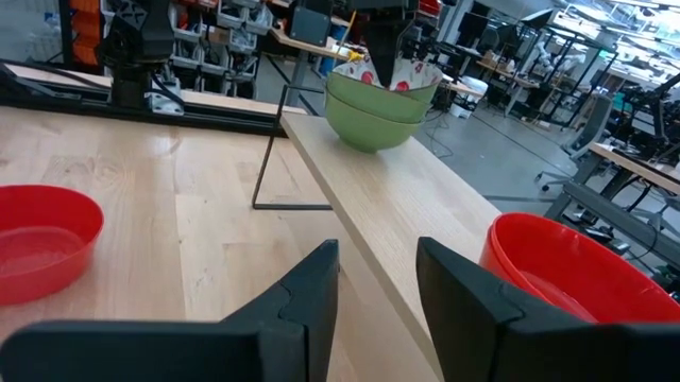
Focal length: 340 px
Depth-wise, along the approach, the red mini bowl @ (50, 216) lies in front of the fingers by 21.2 cm.
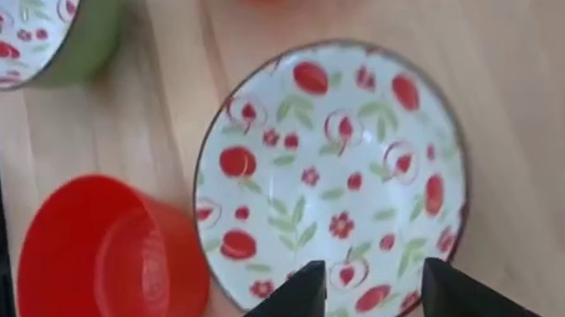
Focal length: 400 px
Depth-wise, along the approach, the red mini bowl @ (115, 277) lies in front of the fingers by 13.5 cm.
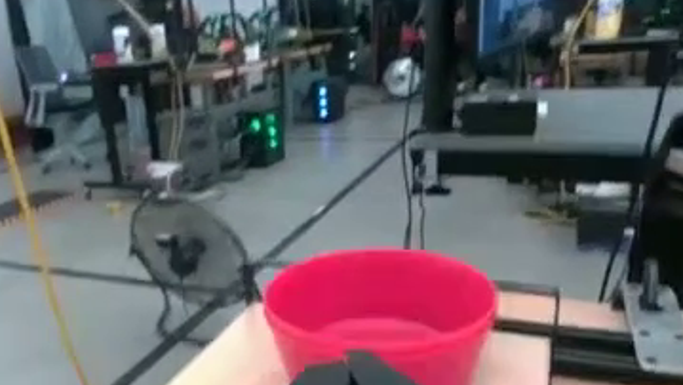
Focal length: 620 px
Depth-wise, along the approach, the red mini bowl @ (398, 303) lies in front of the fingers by 23.4 cm.
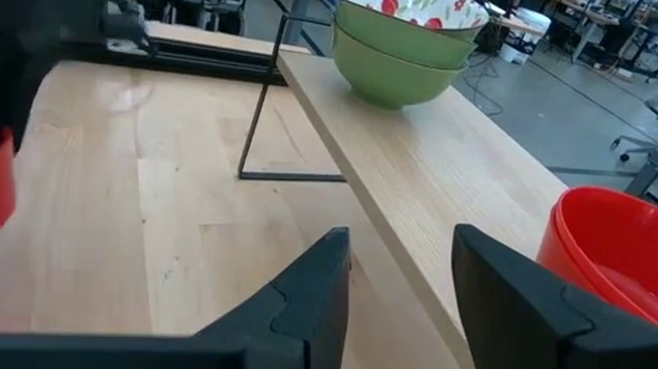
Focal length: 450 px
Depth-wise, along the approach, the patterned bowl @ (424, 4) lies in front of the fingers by 31.4 cm.
